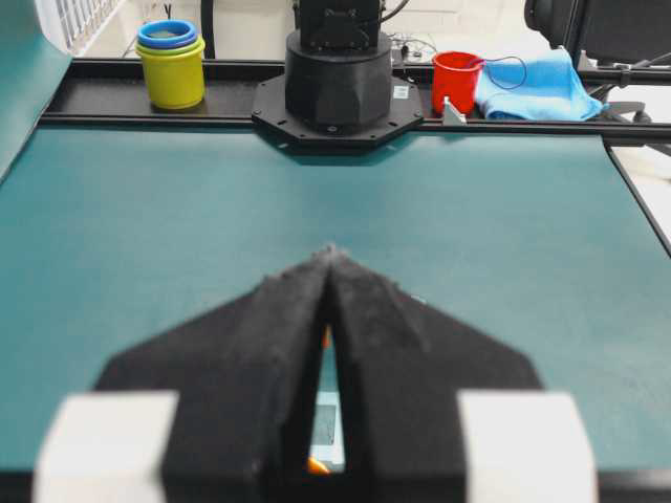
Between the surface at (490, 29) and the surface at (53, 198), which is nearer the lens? The surface at (53, 198)
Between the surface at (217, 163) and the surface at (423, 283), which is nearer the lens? The surface at (423, 283)
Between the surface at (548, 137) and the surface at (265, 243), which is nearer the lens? The surface at (265, 243)
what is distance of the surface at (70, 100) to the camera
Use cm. Approximately 73.2 cm
